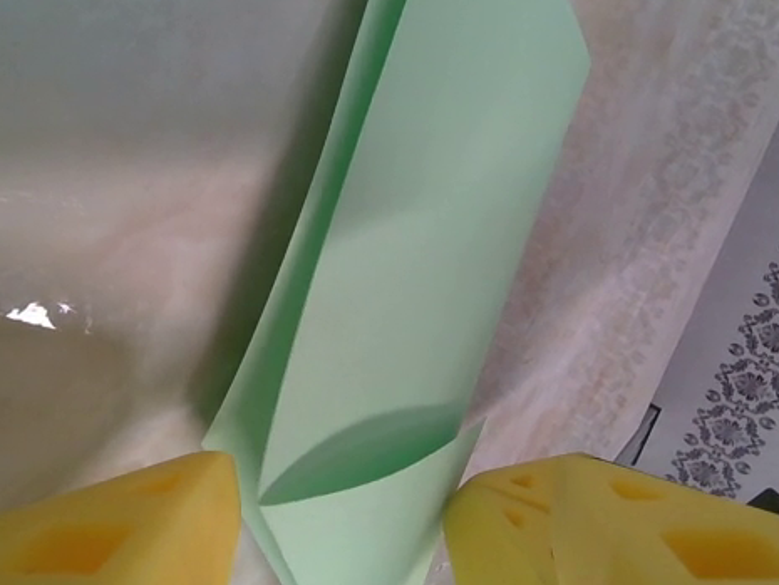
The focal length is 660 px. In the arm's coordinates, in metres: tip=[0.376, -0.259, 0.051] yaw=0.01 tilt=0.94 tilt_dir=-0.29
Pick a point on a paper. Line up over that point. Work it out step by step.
Paper: pixel (337, 423)
Spot straight below the gripper: (254, 384)
Gap right in the image ≈ 0.011 m
Gap up in the image ≈ -0.017 m
Image right, in the arm's axes = (cos(yaw), sin(yaw)) = (cos(0.01), sin(0.01)) = (1.000, 0.010)
Image up, in the arm's axes = (-sin(yaw), cos(yaw)) = (-0.010, 1.000)
Move = gap right × image right + gap up × image up = 0.011 × (1.000, 0.010) + (-0.017) × (-0.010, 1.000) = (0.011, -0.017) m
Target = tip + move = (0.376, -0.259) + (0.011, -0.017) = (0.387, -0.276) m
Length of the move = √(0.011² + (-0.017)²) = 0.02025 m
Already lined up (within 0.02 m)? 0.02025 ≥ 0.02, so no
